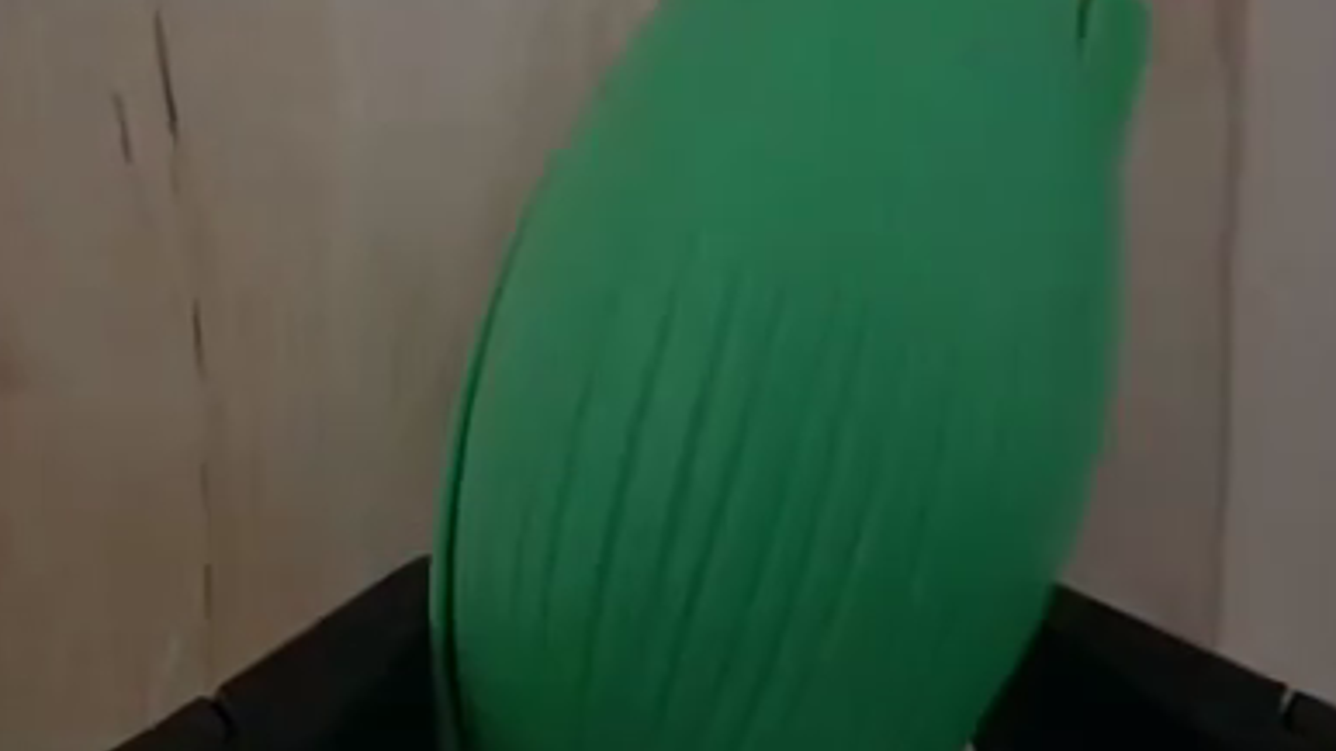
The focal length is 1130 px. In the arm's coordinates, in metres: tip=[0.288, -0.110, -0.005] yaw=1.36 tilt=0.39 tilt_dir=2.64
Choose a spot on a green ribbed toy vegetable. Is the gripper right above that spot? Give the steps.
Green ribbed toy vegetable: pixel (787, 399)
Where the gripper would land: (711, 619)
Gap right in the image ≈ -0.002 m
Gap up in the image ≈ 0.020 m
Image right, in the arm's axes = (cos(yaw), sin(yaw)) = (cos(1.36), sin(1.36)) = (0.209, 0.978)
Image up, in the arm's axes = (-sin(yaw), cos(yaw)) = (-0.978, 0.209)
Move = gap right × image right + gap up × image up = -0.002 × (0.209, 0.978) + 0.020 × (-0.978, 0.209) = (-0.020, 0.002) m
Target = tip + move = (0.288, -0.110) + (-0.020, 0.002) = (0.268, -0.108) m
Length of the move = √((-0.020)² + 0.002²) = 0.02010 m
Lined up (within 0.02 m)? 0.02010 ≥ 0.02, so no
